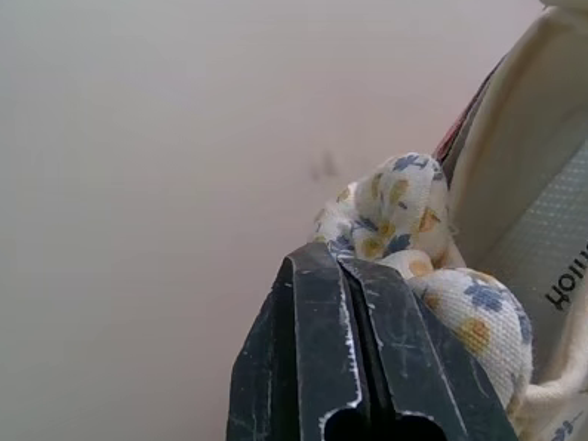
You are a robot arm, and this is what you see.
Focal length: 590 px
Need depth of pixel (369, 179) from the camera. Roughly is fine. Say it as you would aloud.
Twelve centimetres
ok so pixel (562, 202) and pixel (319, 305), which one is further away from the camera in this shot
Pixel (562, 202)
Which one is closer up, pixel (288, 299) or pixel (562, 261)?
Pixel (288, 299)
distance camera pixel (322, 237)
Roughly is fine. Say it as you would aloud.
Twelve centimetres
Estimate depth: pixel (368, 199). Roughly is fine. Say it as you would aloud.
Twelve centimetres
